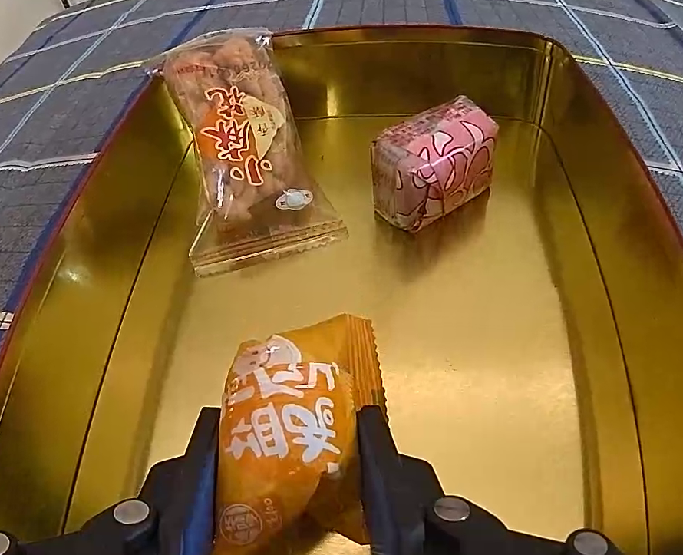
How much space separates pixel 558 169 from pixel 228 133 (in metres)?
0.141

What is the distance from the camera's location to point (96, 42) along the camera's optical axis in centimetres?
36.3

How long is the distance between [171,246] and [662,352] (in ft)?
0.589

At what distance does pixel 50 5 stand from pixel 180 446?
870 millimetres

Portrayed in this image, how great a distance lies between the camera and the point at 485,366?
0.144 m

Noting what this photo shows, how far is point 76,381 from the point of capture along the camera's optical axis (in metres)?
0.131

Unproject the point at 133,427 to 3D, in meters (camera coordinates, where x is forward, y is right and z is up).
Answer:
(0.138, -0.067, -0.049)

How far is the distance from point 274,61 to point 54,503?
0.183 m

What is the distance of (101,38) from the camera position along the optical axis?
0.367 m

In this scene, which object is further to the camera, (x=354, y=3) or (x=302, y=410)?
(x=354, y=3)

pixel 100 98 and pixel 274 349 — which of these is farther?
pixel 100 98

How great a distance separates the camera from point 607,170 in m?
0.145

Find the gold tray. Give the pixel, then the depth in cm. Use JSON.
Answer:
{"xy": [671, 317], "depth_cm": 10.6}

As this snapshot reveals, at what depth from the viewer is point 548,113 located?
7.76 inches

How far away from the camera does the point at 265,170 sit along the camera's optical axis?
0.167 metres

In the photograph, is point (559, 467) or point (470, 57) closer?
point (559, 467)

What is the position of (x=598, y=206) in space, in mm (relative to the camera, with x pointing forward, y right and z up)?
(156, 96, 27)

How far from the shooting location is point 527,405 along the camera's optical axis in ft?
0.442
